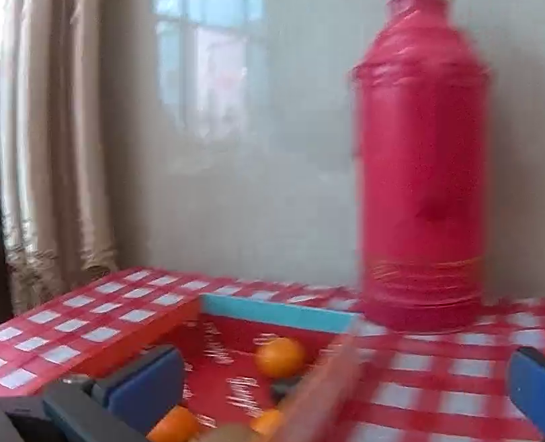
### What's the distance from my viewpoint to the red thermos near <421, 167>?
46.4 cm

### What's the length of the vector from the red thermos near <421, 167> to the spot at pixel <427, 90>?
7.5 cm

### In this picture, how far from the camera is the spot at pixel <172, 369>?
12.5 cm

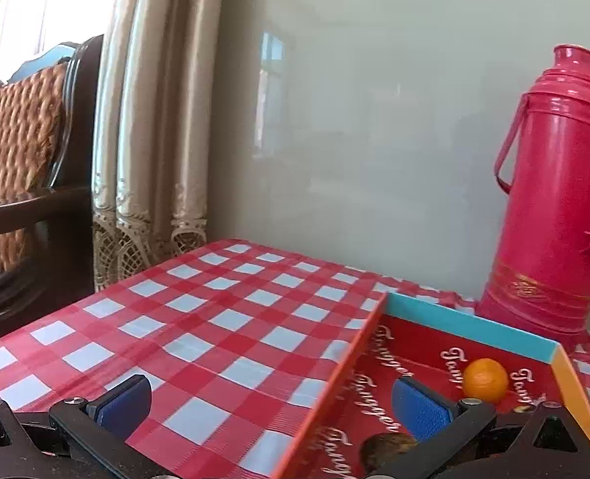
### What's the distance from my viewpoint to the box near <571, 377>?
19.7 cm

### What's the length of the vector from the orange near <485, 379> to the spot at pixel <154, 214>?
52.4 cm

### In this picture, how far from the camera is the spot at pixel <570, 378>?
19.9 cm

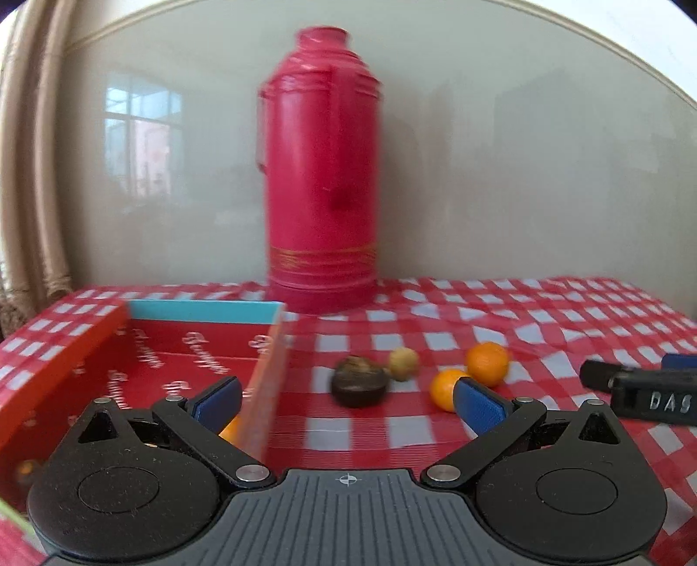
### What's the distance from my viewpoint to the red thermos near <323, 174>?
32.3 cm

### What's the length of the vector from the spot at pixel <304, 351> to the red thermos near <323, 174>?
18.2 cm

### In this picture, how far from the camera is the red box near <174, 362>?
27.4 cm

